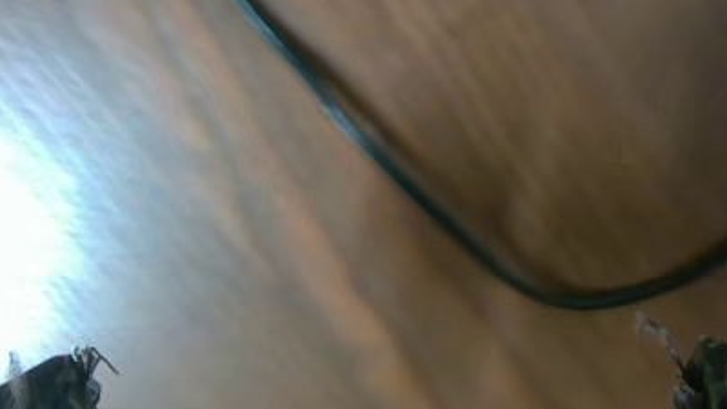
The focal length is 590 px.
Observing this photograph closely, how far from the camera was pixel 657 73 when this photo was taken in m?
0.185

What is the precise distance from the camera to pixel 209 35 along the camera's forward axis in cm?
17.3

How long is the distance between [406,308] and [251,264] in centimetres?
5.1

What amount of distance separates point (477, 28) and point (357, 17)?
0.120 feet

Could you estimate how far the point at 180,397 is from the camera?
0.192 metres

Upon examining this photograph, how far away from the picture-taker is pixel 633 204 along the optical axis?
19.2cm

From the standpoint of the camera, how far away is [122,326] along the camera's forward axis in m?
0.186

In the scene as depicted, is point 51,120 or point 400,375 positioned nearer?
point 51,120

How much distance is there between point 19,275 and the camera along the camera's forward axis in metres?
0.181

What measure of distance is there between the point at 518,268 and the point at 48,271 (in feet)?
0.486

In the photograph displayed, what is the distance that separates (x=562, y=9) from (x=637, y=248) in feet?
0.267

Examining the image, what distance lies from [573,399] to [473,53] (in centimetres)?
12.1

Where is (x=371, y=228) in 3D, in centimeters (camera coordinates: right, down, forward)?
(0.3, 0.7, 18.7)

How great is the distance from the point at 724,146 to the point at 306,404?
16.1 centimetres

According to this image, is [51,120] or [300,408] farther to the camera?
[300,408]

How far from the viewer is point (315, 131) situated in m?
0.180

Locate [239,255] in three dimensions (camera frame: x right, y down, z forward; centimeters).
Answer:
(-3.9, 1.6, 18.5)

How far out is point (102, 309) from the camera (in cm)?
18.5

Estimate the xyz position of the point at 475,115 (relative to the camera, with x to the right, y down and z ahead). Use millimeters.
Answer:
(35, -28, 183)

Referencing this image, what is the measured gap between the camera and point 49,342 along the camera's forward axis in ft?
0.609
